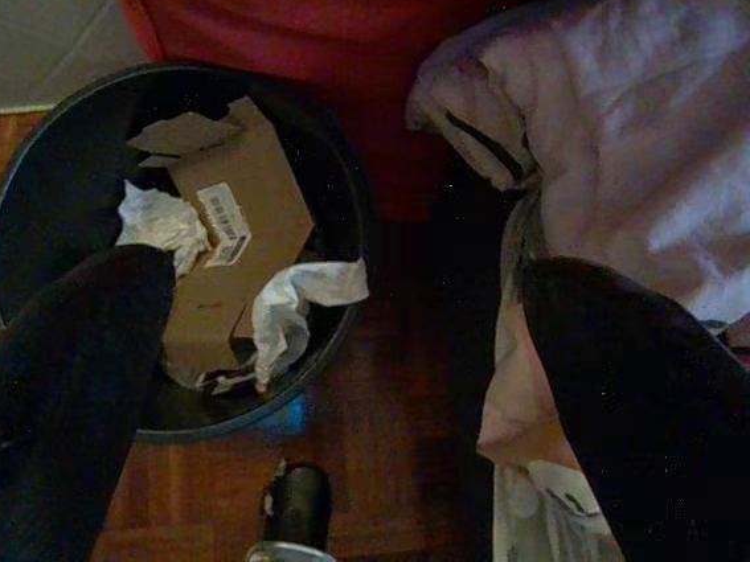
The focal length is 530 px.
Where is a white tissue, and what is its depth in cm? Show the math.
Pixel: (158, 218)
Opposite edges: (120, 206), (205, 250)
Apparent size = sqrt((205 - 120)^2 + (250 - 206)^2) = 96 px
True size ≈ 8.8 cm
Depth = focal length * true size / apparent size = 530 * 8.8 / 96 = 48.6 cm
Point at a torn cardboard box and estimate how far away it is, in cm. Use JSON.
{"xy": [228, 165], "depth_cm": 47.5}
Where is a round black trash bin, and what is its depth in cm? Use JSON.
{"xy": [57, 197], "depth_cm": 42.5}
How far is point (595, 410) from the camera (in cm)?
8.0
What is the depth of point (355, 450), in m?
0.606
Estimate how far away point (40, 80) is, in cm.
61.4
